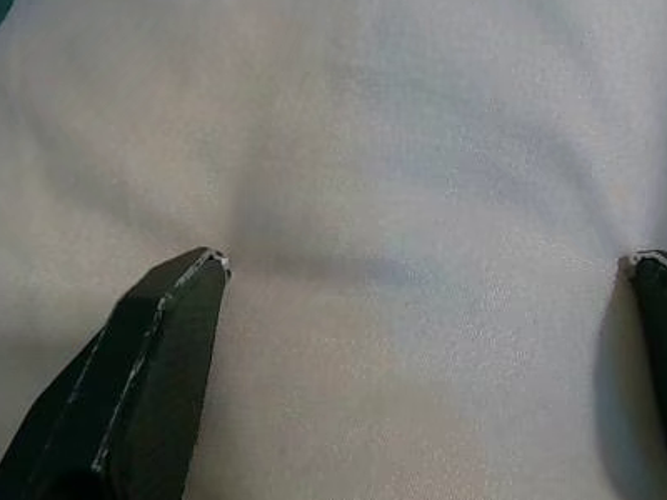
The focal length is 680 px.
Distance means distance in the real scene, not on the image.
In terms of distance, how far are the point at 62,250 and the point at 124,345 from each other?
0.148 ft

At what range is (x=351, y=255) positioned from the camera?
0.348 ft

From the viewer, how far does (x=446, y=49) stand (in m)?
0.112

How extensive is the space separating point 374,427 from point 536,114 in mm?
56

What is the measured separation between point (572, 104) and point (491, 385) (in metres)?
0.049

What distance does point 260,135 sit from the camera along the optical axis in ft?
0.387

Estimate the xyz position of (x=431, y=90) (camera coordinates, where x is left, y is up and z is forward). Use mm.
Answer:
(-16, 27, 111)

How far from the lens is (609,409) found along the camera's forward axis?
0.095 m

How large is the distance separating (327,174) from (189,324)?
0.112ft

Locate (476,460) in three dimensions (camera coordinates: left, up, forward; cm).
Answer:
(-2.0, -2.9, 9.4)

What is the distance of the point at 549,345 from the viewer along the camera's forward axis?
9.8cm

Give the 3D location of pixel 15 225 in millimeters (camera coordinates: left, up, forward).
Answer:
(55, 4, 123)

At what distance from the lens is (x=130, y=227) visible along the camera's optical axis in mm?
119

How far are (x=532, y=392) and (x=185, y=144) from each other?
0.235 ft

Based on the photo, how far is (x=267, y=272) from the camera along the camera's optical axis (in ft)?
0.364

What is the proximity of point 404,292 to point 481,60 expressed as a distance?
0.041m

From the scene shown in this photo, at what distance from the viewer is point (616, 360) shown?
0.320 ft

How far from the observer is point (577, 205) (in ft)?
0.350
